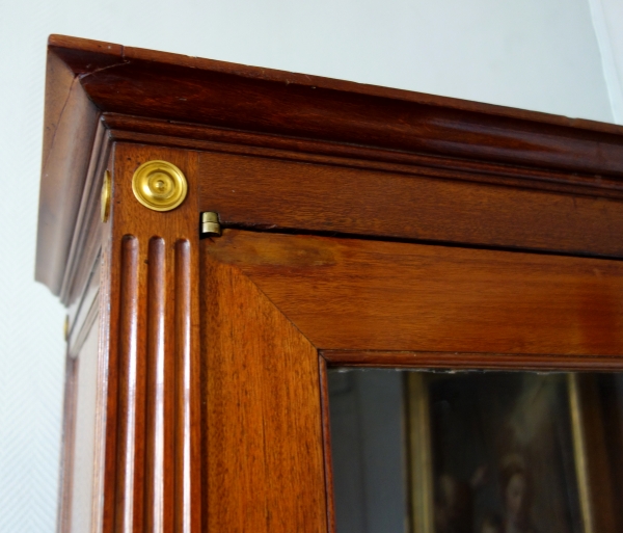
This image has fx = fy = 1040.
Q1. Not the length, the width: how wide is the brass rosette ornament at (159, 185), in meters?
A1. 0.045 m

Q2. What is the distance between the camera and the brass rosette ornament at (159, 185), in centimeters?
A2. Roughly 85.2 cm from the viewpoint.

